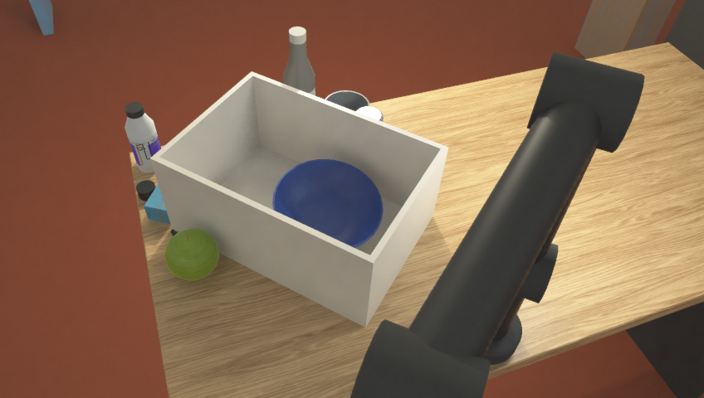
Say which is nearer to the lens: the bottle seen at (141, 136) or the point at (434, 339).
Answer: point at (434, 339)
What's the distance to the cylinder seen at (145, 189) from the camera position? Measure in mm. Number only.
Answer: 1008
Can you tell how far the bowl seen at (330, 200) is from the camera? Measure in mm. Number only.
Answer: 984
Work out how far the point at (266, 164) is from the camera's viewpoint. Measure in mm. Number only.
Answer: 1087
I want to know how far the point at (376, 219) is from the camera. Measure in mm. Number only.
Answer: 935
At what distance from the camera does the point at (369, 244) appear? Measure in mm. Number only.
Answer: 969
Which is nearest the camera out of the point at (330, 86) and the point at (466, 377)?
Answer: point at (466, 377)
What is the distance between the camera and the point at (152, 209)? Measure in mm. Number only.
Answer: 963
